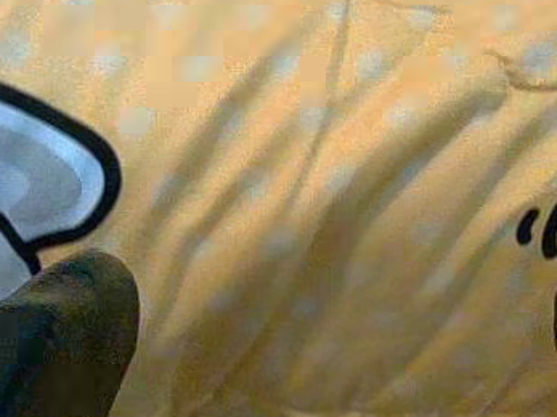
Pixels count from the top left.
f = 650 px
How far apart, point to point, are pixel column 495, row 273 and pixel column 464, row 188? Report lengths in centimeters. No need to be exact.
Roughly 4cm in a straight line.
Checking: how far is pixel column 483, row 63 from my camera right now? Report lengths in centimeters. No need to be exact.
Its depth is about 22cm.
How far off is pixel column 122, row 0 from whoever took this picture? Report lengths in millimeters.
222mm from the camera.
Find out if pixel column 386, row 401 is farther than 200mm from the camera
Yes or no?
yes
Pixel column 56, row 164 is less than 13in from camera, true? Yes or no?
yes
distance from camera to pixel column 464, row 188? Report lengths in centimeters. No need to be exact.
23cm.
